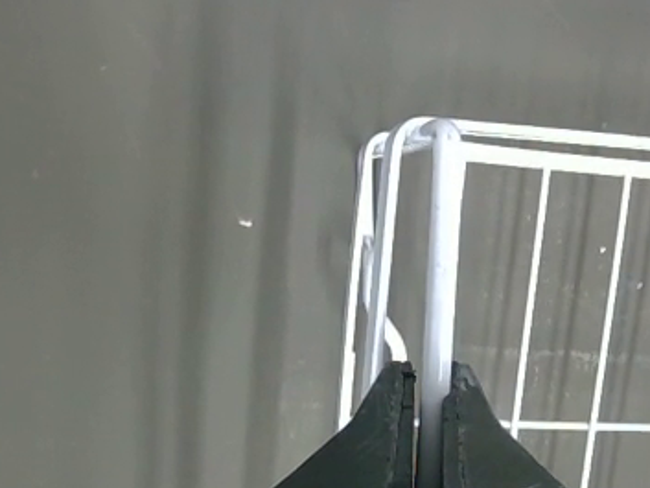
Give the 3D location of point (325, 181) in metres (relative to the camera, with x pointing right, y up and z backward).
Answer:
(0.001, 0.021, -0.252)

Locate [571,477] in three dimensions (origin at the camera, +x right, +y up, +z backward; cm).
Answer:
(9.7, -9.2, -26.9)

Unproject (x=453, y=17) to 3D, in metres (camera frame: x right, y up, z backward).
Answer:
(0.044, 0.077, -0.247)

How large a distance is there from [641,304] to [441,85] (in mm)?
113

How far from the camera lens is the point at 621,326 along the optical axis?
0.860ft

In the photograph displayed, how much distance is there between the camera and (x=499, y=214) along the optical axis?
10.05 inches

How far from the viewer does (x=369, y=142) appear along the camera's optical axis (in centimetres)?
25.1

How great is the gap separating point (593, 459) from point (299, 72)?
0.601 ft

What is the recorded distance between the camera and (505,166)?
253mm

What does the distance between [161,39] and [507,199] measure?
5.04 inches

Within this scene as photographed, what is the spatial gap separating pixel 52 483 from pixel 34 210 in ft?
0.313

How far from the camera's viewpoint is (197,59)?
0.246 m

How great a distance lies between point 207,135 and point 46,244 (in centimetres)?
6.4

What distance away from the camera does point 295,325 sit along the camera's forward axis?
10.15 inches

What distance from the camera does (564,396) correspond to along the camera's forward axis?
265 millimetres

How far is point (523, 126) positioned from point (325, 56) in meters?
0.073

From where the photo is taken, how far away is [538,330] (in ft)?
0.857

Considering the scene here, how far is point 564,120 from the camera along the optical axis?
252mm
